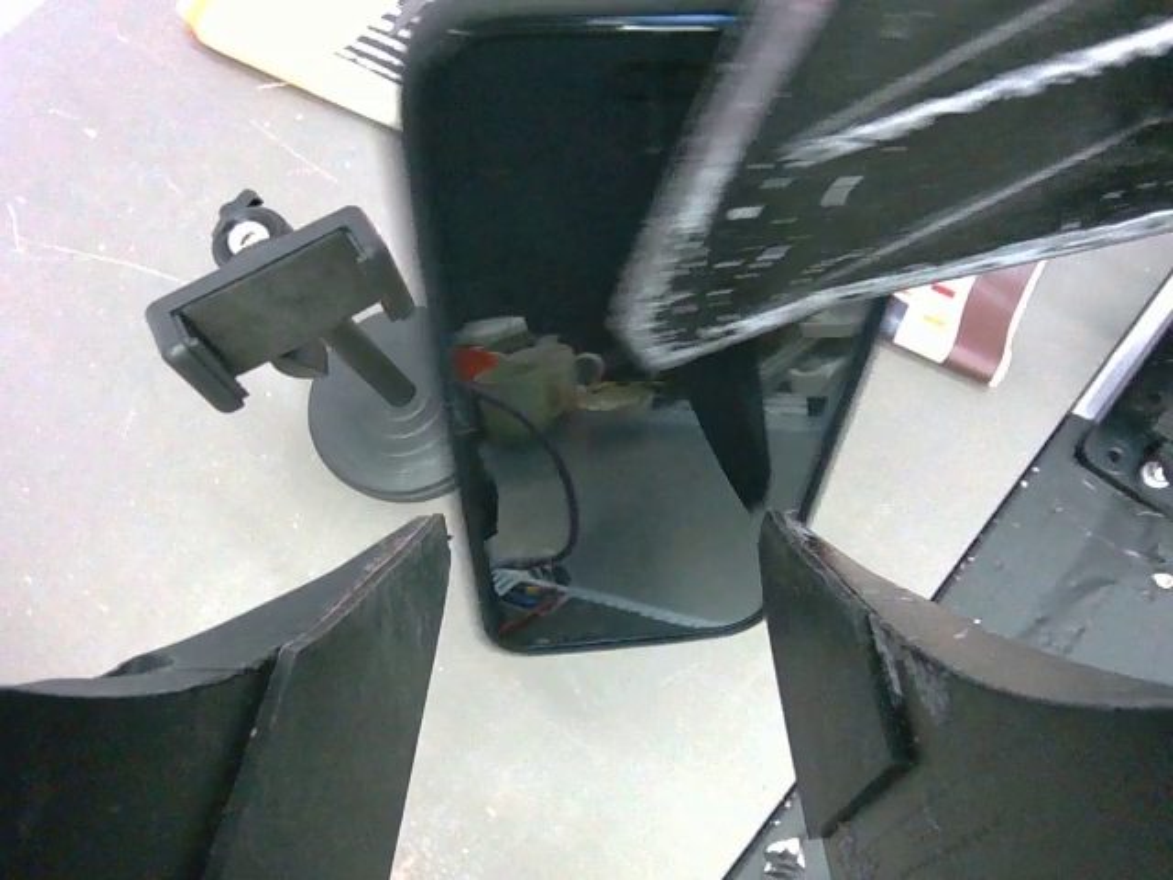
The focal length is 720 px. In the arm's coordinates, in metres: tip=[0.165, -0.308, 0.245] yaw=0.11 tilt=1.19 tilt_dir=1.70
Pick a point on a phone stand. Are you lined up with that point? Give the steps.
Phone stand: pixel (286, 292)
Going straight down, the gripper lands at: (632, 618)
Error right in the image ≈ -0.102 m
Error up in the image ≈ 0.086 m
Image right, in the arm's axes = (cos(yaw), sin(yaw)) = (cos(0.11), sin(0.11)) = (0.994, 0.110)
Image up, in the arm's axes = (-sin(yaw), cos(yaw)) = (-0.110, 0.994)
Move = error right × image right + error up × image up = -0.102 × (0.994, 0.110) + 0.086 × (-0.110, 0.994) = (-0.111, 0.074) m
Goal = tip + move = (0.165, -0.308) + (-0.111, 0.074) = (0.054, -0.234) m
Distance to move = √((-0.111)² + 0.074²) = 0.133 m
Lined up (within 0.02 m)? 0.133 ≥ 0.02, so no
